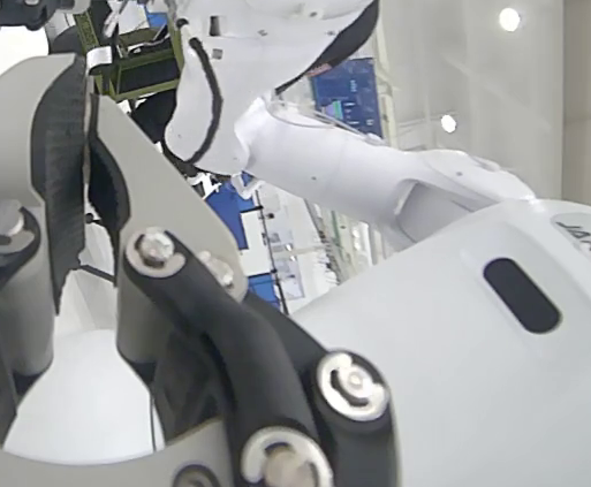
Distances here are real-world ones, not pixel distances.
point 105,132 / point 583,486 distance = 356 mm
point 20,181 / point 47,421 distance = 370 mm
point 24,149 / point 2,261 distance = 24 mm
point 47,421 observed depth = 405 mm
